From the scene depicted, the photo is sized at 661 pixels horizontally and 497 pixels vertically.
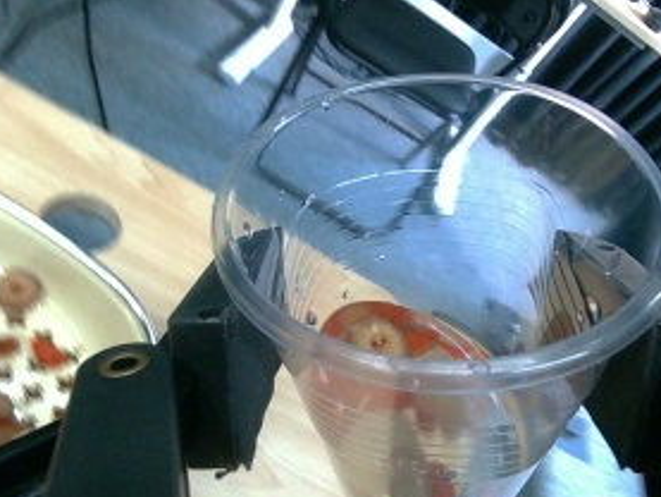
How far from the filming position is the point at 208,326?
0.07m

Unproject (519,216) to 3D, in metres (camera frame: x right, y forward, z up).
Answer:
(0.045, 0.121, 0.008)

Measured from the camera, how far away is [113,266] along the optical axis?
0.35 meters

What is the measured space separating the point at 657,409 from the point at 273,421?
0.29 meters

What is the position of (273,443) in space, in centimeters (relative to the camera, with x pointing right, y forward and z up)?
(-3.5, 32.7, -12.1)

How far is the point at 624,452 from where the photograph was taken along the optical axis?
0.247 feet

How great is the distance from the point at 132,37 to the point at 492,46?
3.578 feet

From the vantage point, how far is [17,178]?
1.179 ft

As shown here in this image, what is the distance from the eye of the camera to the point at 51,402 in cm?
19.6

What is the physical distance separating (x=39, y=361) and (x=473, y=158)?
17.6 cm

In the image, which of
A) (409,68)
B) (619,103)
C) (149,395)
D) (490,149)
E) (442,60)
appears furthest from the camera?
(619,103)

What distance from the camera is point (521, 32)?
1.00 m

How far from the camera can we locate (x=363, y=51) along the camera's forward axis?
3.699ft

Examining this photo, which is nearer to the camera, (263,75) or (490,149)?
(490,149)

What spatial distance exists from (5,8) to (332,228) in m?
1.54

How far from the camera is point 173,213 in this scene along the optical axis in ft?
1.32

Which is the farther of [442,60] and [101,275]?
[442,60]
